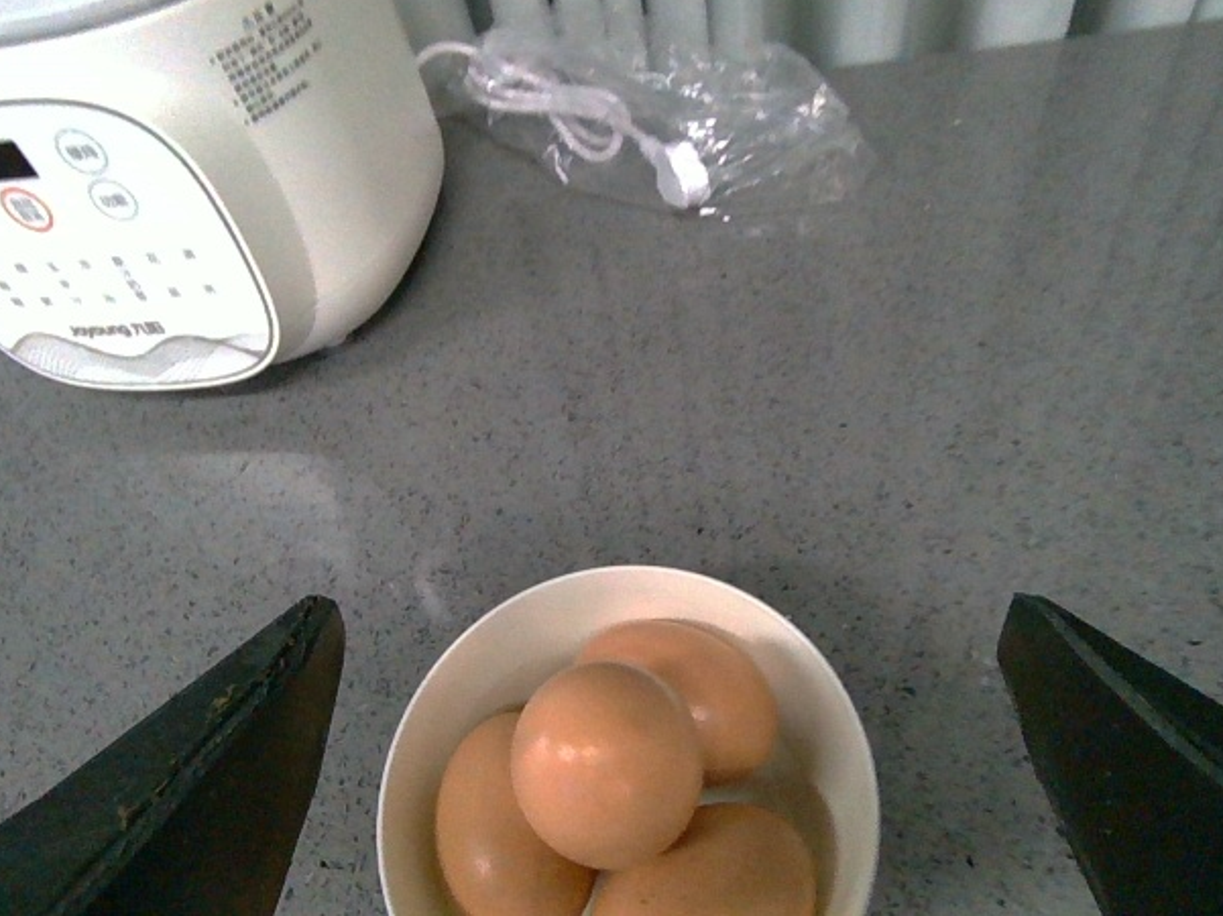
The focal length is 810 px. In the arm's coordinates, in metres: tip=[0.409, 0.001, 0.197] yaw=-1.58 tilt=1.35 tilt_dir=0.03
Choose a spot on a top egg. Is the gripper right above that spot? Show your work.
Top egg: pixel (603, 760)
Going straight down, the gripper lands at: (719, 899)
Offset right in the image ≈ -0.018 m
Offset up in the image ≈ 0.015 m
Image right, in the arm's axes = (cos(yaw), sin(yaw)) = (cos(-1.58), sin(-1.58)) = (-0.009, -1.000)
Image up, in the arm's axes = (-sin(yaw), cos(yaw)) = (1.000, -0.009)
Move = offset right * image right + offset up * image up = -0.018 * (-0.009, -1.000) + 0.015 * (1.000, -0.009) = (0.015, 0.018) m
Target = tip + move = (0.409, 0.001) + (0.015, 0.018) = (0.424, 0.019) m
Distance to move = sqrt(0.015^2 + 0.018^2) = 0.023 m
Lined up (within 0.02 m)? 0.023 >= 0.02, so no
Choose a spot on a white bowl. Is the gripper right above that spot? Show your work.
White bowl: pixel (471, 678)
Going straight down, the gripper lands at: (719, 899)
Offset right in the image ≈ -0.061 m
Offset up in the image ≈ 0.057 m
Image right, in the arm's axes = (cos(yaw), sin(yaw)) = (cos(-1.58), sin(-1.58)) = (-0.009, -1.000)
Image up, in the arm's axes = (-sin(yaw), cos(yaw)) = (1.000, -0.009)
Move = offset right * image right + offset up * image up = -0.061 * (-0.009, -1.000) + 0.057 * (1.000, -0.009) = (0.058, 0.060) m
Target = tip + move = (0.409, 0.001) + (0.058, 0.060) = (0.467, 0.061) m
Distance to move = sqrt(0.058^2 + 0.060^2) = 0.083 m
Lined up (within 0.02 m)? 0.083 >= 0.02, so no
